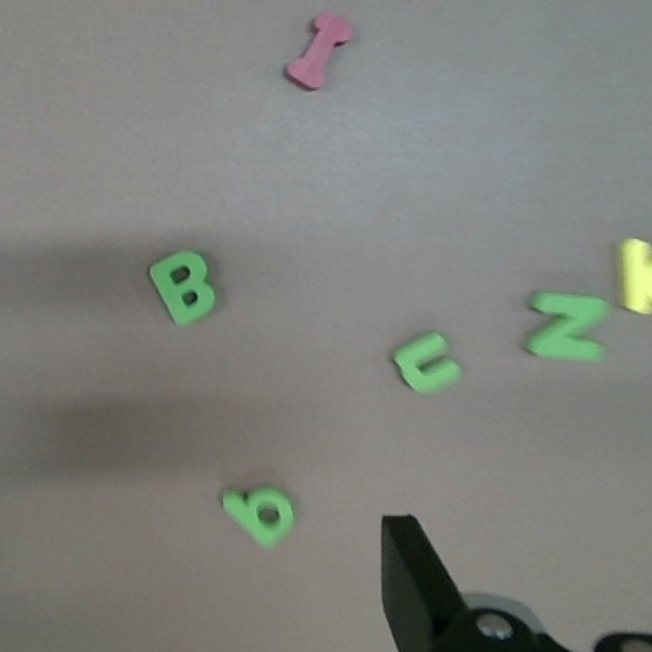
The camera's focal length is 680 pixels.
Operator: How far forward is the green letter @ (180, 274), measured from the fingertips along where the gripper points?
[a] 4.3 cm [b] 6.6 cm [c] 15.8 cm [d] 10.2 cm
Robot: [c] 15.8 cm
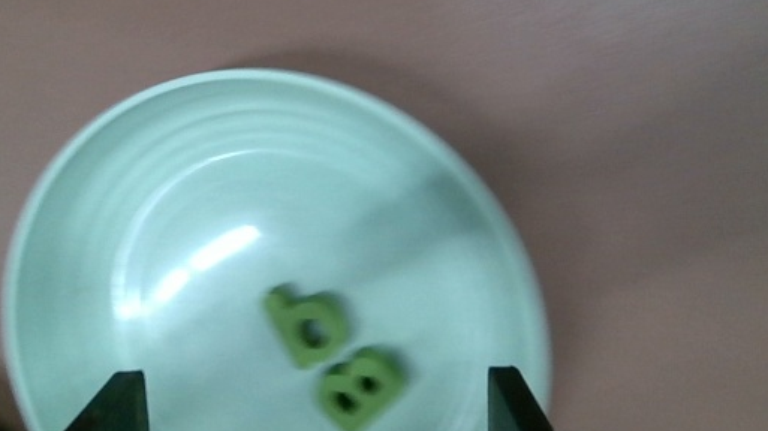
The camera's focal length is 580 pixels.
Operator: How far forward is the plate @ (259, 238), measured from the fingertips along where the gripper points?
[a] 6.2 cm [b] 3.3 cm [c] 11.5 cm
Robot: [a] 6.2 cm
